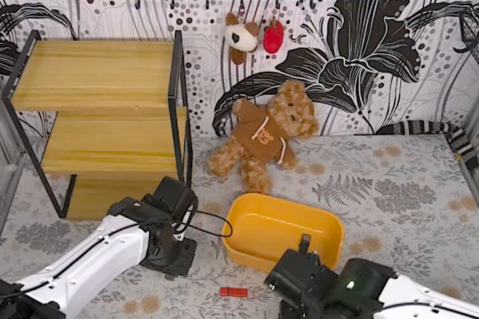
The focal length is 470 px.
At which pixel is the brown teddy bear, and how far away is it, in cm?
(266, 136), 112.2 cm
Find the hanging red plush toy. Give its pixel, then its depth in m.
(273, 35), 0.960 m
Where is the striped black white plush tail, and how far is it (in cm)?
(460, 139), 122.9 cm
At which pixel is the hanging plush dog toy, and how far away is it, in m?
(242, 38), 0.962 m
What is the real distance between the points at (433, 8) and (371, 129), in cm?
34.6
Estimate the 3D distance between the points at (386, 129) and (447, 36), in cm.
27.7
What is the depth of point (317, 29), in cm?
104.4
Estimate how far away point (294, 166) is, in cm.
118.1
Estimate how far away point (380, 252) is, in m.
1.013
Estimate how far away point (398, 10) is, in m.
1.010
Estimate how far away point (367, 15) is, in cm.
101.8
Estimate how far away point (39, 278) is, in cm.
49.8
